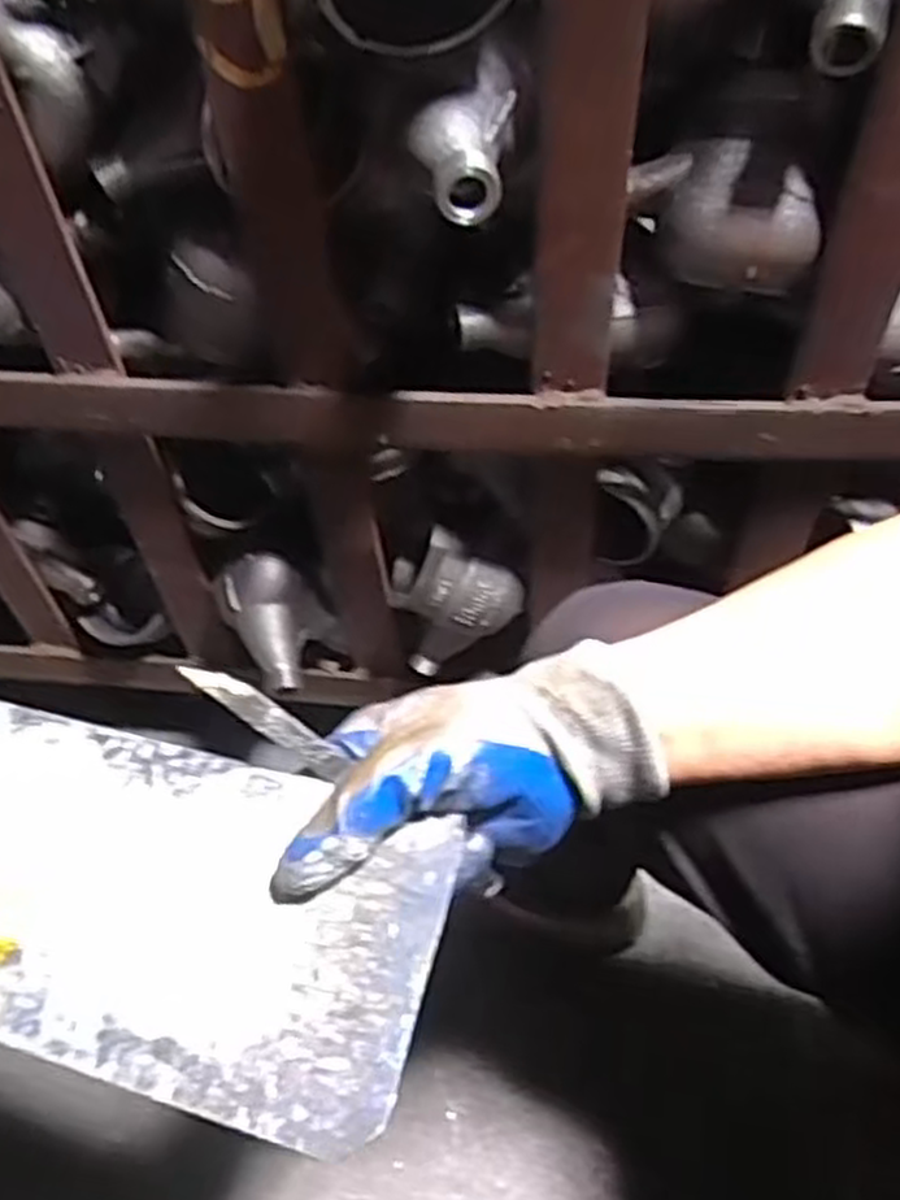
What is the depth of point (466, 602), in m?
0.69
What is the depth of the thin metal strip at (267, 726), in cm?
36.7
